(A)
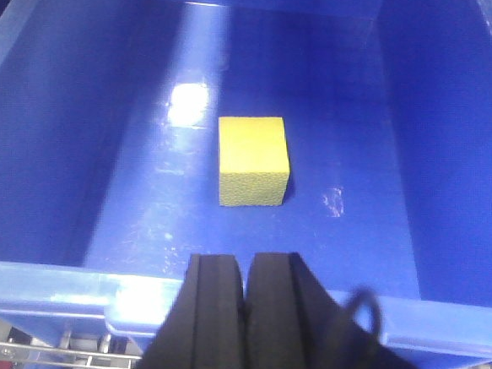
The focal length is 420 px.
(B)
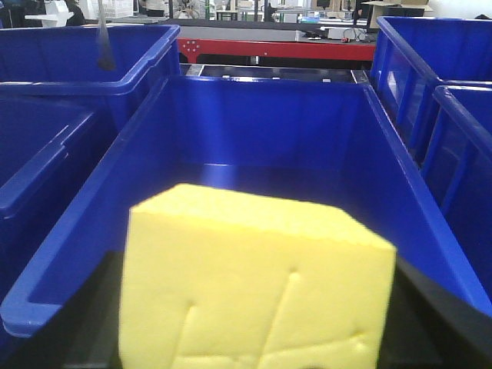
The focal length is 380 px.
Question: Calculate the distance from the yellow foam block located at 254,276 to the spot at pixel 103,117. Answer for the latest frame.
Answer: 542 mm

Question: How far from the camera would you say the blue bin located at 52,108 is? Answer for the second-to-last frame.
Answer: 309 mm

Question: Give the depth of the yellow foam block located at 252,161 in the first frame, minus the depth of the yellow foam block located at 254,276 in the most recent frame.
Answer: 265 mm

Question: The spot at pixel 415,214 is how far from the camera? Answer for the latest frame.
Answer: 386 mm

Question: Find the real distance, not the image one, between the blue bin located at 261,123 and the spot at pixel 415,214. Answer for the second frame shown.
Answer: 354 mm

